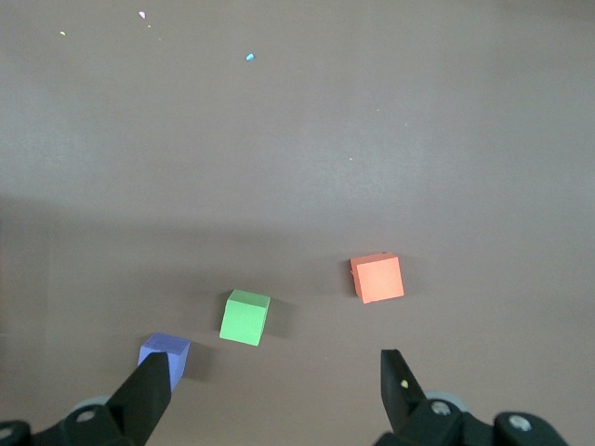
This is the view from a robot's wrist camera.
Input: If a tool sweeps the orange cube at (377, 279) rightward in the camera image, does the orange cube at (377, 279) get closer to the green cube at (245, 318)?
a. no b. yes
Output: a
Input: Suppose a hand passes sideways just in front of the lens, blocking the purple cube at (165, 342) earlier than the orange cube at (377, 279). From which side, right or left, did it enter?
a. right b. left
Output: b
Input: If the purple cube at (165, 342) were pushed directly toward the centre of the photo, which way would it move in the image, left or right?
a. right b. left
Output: a
